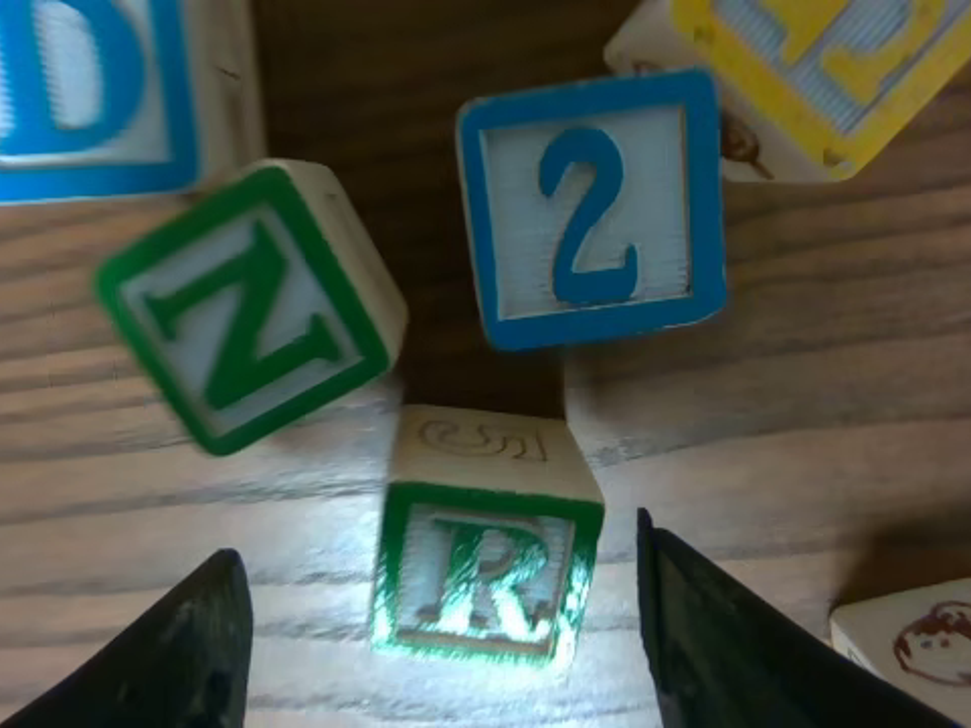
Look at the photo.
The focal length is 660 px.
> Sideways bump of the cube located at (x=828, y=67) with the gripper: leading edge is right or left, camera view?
right
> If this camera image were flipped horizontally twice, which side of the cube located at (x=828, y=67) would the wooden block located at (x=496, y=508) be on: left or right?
left
